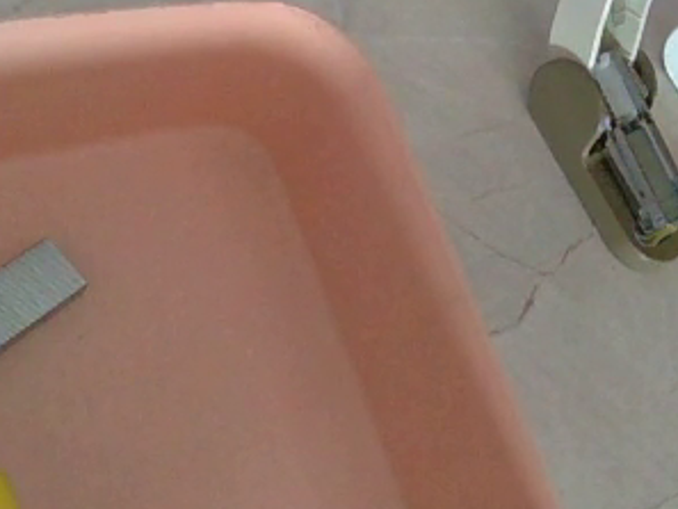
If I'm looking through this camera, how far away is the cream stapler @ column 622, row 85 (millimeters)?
240 millimeters.

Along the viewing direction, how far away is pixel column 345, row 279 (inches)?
8.0 inches.

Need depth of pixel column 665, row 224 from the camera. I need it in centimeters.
24.3 centimeters.

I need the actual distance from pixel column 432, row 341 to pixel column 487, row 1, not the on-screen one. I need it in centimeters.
12.7 centimeters.

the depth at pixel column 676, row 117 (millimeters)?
282 millimeters.

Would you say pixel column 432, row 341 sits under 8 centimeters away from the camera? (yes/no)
No.

